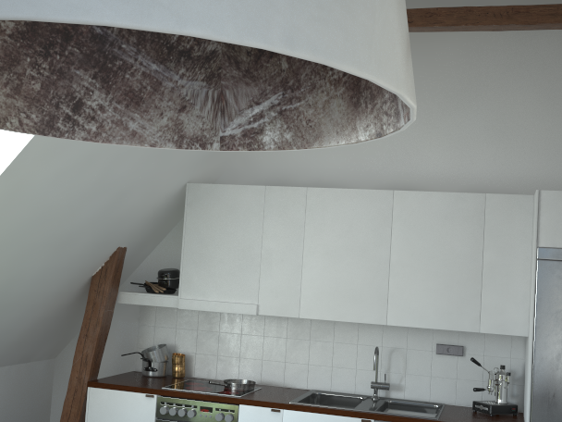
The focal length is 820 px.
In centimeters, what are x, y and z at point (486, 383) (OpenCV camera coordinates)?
(142, 120, 573)

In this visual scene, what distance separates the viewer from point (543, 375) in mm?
4903

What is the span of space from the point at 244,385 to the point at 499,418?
1720 millimetres

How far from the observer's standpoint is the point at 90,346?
585 cm

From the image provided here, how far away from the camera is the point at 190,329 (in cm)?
631

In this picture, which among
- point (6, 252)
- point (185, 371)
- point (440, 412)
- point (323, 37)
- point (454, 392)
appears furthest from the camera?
point (185, 371)

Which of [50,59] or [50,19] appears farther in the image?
[50,59]

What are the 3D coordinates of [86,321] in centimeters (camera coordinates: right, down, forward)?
(-140, 80, 588)

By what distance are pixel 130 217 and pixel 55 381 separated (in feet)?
5.93

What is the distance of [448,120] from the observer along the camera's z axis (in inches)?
234

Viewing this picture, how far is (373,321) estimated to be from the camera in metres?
5.50

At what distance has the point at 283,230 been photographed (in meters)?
5.72

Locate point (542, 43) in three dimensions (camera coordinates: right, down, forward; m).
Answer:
(1.84, -1.18, 5.83)

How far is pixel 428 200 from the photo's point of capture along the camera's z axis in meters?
5.48

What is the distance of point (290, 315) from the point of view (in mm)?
5653

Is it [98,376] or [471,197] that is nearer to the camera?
[471,197]

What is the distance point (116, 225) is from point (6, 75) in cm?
439

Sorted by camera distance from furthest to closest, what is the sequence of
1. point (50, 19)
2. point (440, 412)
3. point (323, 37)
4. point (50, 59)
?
point (440, 412) > point (50, 59) > point (323, 37) > point (50, 19)

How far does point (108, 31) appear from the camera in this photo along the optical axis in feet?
4.30

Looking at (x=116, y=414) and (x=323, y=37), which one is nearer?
(x=323, y=37)

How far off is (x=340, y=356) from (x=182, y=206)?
5.35 feet

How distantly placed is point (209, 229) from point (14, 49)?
15.2ft

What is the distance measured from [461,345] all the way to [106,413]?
2515 mm
